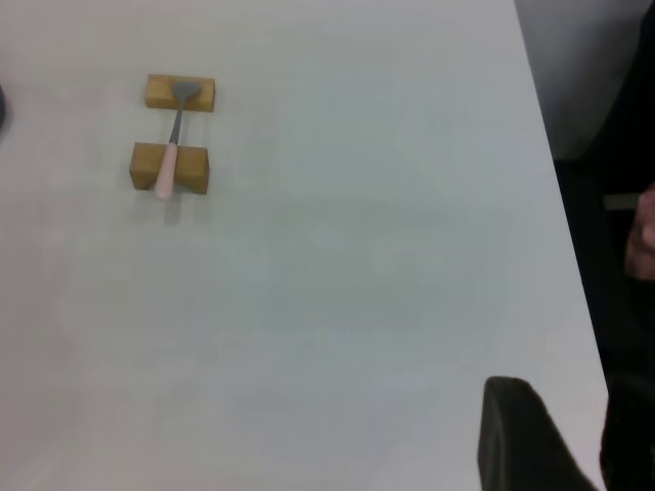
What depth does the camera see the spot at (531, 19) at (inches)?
36.7 inches
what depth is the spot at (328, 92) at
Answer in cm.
63.1 centimeters
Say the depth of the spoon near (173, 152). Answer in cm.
53.5 centimeters
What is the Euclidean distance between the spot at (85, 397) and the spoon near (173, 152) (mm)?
211 millimeters
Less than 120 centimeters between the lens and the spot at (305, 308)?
yes
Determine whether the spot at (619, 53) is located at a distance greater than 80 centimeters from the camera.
yes
